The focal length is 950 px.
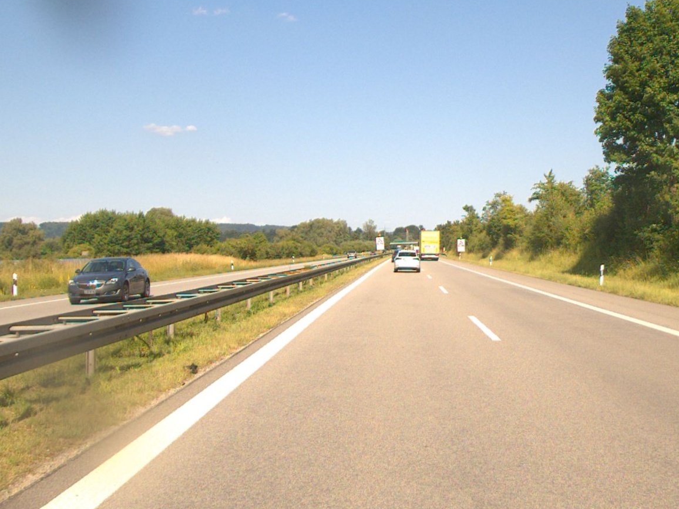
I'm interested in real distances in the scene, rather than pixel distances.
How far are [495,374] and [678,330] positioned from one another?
766cm

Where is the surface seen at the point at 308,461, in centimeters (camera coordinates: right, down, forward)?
(-22, 143, 693)

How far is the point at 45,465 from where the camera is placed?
681 cm

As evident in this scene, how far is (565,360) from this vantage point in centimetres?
1293

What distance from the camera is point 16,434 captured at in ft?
25.4

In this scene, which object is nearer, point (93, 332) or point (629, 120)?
point (93, 332)

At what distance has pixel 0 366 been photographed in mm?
8036

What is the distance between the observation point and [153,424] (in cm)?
823

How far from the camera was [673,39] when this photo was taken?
43.7 m

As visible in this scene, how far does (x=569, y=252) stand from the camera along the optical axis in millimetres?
68137

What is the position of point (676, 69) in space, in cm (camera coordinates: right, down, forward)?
(1569, -821, 4294)

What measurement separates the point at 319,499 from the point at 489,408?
3.52 m

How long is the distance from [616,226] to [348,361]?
45157 mm

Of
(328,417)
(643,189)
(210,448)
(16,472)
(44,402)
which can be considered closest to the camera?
(16,472)

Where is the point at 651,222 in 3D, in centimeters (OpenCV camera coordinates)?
(1584, -155, 4709)

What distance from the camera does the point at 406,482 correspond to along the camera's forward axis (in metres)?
6.14

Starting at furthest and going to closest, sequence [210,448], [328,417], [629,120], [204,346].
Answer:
[629,120]
[204,346]
[328,417]
[210,448]

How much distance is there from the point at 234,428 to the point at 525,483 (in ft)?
9.14

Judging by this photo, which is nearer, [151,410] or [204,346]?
[151,410]

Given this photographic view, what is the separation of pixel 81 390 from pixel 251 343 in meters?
5.36

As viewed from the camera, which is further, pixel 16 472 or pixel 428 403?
pixel 428 403

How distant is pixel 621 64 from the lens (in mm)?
44758

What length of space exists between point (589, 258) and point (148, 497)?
185ft
